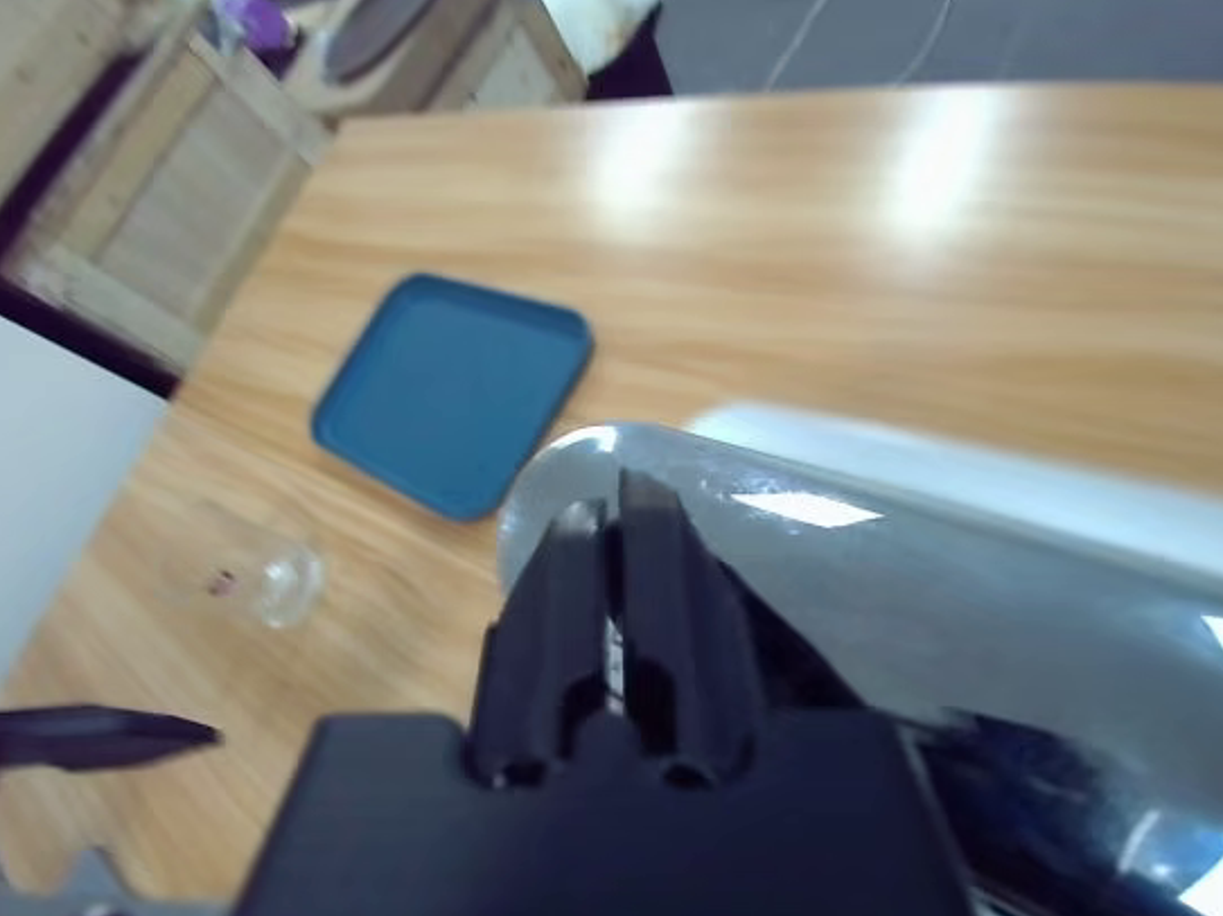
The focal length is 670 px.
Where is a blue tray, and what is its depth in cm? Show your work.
Pixel: (459, 377)
Edges: (393, 485), (504, 293)
Size in the image = √((504 − 393)² + (485 − 293)²) = 222 px
True size ≈ 16.5 cm
Depth = focal length × true size / size in the image = 670 × 16.5 / 222 = 49.8 cm
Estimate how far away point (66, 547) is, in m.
0.740
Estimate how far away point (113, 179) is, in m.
0.775
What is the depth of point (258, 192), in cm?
89.3
